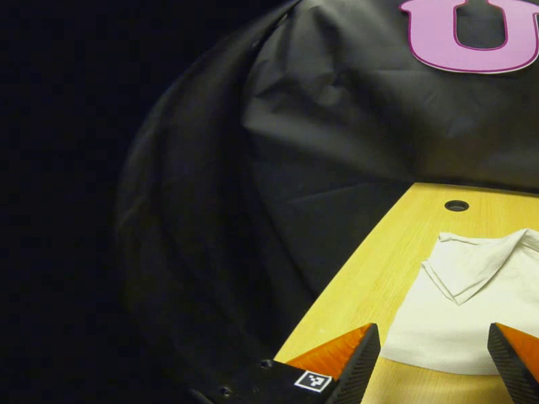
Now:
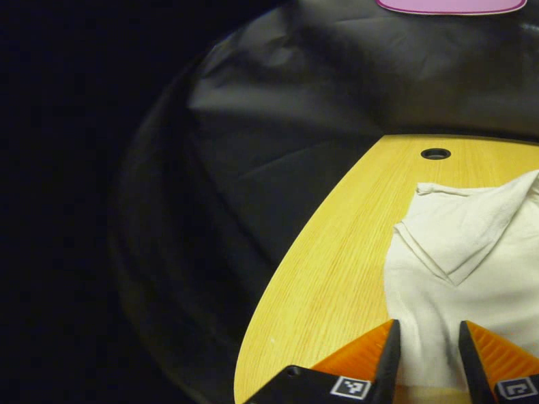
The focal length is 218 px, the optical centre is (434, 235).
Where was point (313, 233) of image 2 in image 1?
[359, 261]
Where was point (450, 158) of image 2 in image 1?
[468, 210]
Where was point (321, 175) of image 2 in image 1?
[359, 211]
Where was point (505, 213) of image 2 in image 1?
[497, 259]
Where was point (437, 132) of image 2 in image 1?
[460, 184]
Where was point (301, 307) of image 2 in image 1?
[348, 310]
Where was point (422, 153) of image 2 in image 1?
[446, 204]
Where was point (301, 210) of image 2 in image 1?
[336, 238]
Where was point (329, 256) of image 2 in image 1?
[371, 279]
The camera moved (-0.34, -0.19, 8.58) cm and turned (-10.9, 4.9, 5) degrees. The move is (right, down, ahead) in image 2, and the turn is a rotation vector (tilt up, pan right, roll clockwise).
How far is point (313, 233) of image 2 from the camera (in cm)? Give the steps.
In image 1: (359, 261)
Lens distortion: too large to triangulate
Depth by eye ≈ 21.1 cm
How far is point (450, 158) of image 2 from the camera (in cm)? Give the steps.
In image 1: (468, 210)
Lens distortion: too large to triangulate
Depth by eye ≈ 34.3 cm
